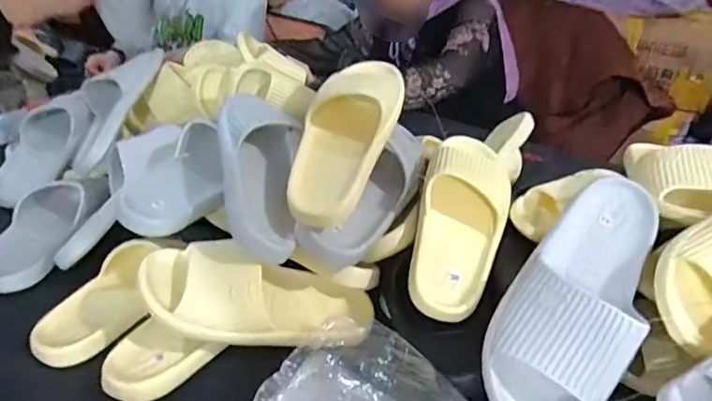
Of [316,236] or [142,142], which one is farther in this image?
[142,142]

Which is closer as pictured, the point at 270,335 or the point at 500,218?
the point at 270,335

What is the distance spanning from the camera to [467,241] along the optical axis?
0.593 meters

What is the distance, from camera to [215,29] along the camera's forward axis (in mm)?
1451

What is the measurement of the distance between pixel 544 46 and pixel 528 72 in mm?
83

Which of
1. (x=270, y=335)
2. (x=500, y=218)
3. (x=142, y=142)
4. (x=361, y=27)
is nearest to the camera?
(x=270, y=335)

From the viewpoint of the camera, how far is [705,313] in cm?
48.7

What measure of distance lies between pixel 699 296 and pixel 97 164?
30.73 inches

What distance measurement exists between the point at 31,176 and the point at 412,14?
2.813 feet

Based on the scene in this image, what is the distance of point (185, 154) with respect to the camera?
2.162ft

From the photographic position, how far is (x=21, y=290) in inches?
25.99

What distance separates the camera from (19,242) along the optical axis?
72.8 centimetres

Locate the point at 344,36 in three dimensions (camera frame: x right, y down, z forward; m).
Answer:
(-0.030, -0.428, 1.387)

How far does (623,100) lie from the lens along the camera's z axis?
1.419 meters

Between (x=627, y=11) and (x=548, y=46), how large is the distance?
0.989 meters

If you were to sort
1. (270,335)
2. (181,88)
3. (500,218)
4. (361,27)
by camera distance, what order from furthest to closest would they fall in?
1. (361,27)
2. (181,88)
3. (500,218)
4. (270,335)

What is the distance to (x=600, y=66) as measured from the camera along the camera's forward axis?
1492 millimetres

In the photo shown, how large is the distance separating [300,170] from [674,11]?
225.3 cm

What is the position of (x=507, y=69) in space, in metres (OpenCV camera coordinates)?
(0.368, -0.318, 1.298)

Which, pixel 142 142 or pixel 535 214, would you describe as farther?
pixel 142 142

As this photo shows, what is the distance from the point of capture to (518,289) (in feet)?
1.678

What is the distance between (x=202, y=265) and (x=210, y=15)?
1097mm

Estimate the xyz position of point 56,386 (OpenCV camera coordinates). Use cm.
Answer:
(-32.1, 20.0, 57.3)
